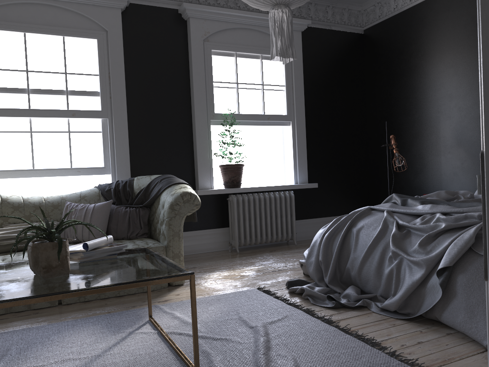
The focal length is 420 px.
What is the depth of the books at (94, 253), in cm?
277.3
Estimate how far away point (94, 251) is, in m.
2.77
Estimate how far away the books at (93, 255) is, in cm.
278.2
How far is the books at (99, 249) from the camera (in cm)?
277.7
